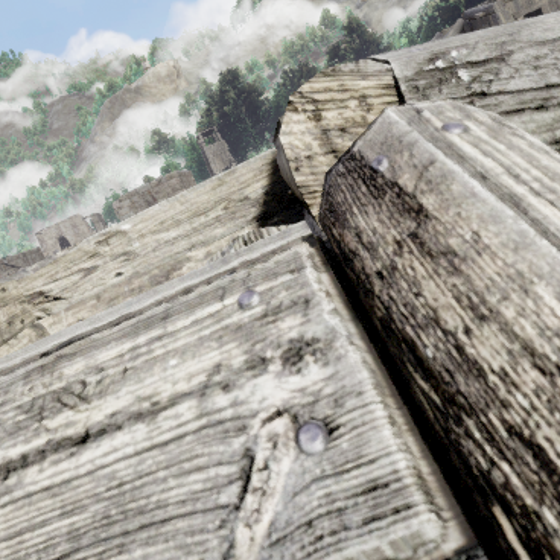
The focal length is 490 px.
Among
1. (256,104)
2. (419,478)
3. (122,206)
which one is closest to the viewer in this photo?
(419,478)

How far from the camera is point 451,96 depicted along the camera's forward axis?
102cm

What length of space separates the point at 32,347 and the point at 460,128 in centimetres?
91

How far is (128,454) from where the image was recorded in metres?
0.75

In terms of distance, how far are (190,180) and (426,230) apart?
119 feet

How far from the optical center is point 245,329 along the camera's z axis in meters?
0.83

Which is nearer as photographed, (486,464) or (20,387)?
(486,464)

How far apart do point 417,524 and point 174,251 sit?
3.09 metres

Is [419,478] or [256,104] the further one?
[256,104]

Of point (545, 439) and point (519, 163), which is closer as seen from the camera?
point (545, 439)

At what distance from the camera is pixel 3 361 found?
3.35 ft

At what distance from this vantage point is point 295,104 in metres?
1.06

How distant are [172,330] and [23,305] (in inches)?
121

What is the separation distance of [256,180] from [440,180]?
2.74 m

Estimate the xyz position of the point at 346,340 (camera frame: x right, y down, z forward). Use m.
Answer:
(0.10, 0.09, 0.73)

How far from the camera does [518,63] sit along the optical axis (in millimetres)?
1017

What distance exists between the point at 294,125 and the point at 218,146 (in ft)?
240

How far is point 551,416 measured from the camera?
1.57ft

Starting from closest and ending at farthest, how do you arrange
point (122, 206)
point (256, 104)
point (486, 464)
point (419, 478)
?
point (486, 464), point (419, 478), point (122, 206), point (256, 104)

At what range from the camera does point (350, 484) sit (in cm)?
59

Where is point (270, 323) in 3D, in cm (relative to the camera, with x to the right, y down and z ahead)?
(-2, 7, 81)

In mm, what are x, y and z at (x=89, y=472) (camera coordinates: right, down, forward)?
(-280, 278, 752)

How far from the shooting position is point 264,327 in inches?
32.0
